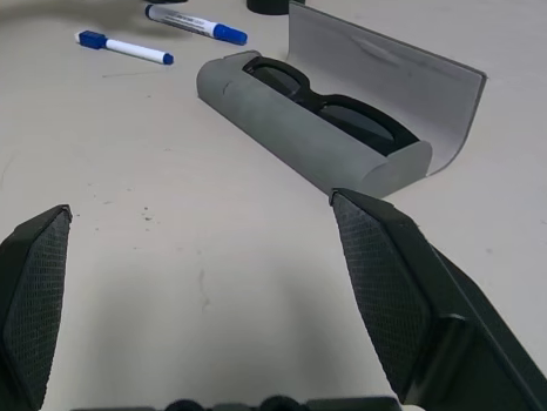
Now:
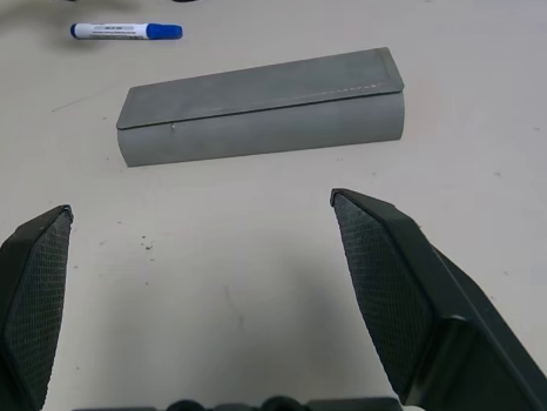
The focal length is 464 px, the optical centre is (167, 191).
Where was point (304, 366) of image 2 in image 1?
[250, 358]
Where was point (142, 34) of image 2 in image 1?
[209, 31]
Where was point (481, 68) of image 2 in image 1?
[515, 153]
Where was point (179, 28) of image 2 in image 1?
[244, 35]
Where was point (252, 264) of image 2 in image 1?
[236, 260]
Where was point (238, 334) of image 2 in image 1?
[202, 313]
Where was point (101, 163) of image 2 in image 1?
[133, 134]
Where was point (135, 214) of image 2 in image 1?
[148, 186]
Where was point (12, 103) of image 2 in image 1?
[72, 59]
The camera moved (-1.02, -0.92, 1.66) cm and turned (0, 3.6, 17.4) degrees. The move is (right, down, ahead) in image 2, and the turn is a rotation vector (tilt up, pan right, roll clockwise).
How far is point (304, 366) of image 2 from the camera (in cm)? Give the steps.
In image 1: (250, 358)
Lens distortion: small
Corrected for the turn = (250, 358) rotated by (0, -3.6, -17.4) degrees = (266, 328)
Parallax in x = 266 - 304 = -38 px
Pixels from centre = 266 - 167 = 99 px
Depth = (focal length * move right - pixels from centre * move ahead) / parallax = (464 * (-1.02) - 99 * 1.66) / (-38) = (-473.28 - 164.34) / (-38) = -637.62 / (-38) = 16.8 cm
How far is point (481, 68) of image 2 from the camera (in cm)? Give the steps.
In image 1: (515, 153)
Lens distortion: small
Corrected for the turn = (515, 153) rotated by (0, -3.6, -17.4) degrees = (446, 61)
Parallax in x = 446 - 481 = -35 px
Pixels from centre = 446 - 167 = 279 px
Depth = (focal length * move right - pixels from centre * move ahead) / parallax = (464 * (-1.02) - 279 * 1.66) / (-35) = (-473.28 - 463.14) / (-35) = -936.42 / (-35) = 26.8 cm
